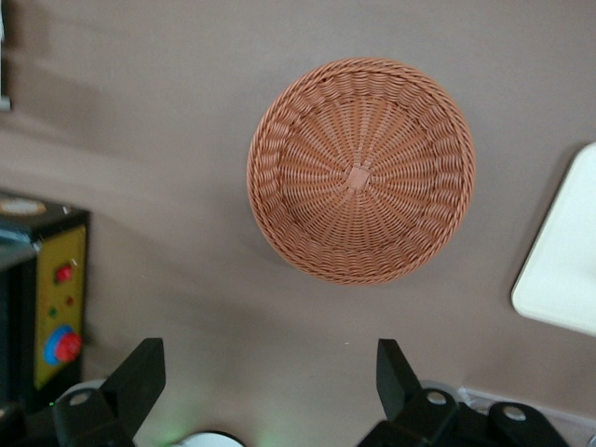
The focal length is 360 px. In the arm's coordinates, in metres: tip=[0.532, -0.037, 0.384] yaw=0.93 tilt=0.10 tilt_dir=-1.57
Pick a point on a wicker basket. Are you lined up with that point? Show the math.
Wicker basket: pixel (360, 158)
Spot straight below the gripper: (312, 205)
Gap right in the image ≈ 0.069 m
Gap up in the image ≈ 0.066 m
Image right, in the arm's axes = (cos(yaw), sin(yaw)) = (cos(0.93), sin(0.93)) = (0.598, 0.802)
Image up, in the arm's axes = (-sin(yaw), cos(yaw)) = (-0.802, 0.598)
Move = gap right × image right + gap up × image up = 0.069 × (0.598, 0.802) + 0.066 × (-0.802, 0.598) = (-0.012, 0.095) m
Goal = tip + move = (0.532, -0.037) + (-0.012, 0.095) = (0.520, 0.058) m
Distance to move = √((-0.012)² + 0.095²) = 0.096 m
Lined up (within 0.02 m)? 0.096 ≥ 0.02, so no
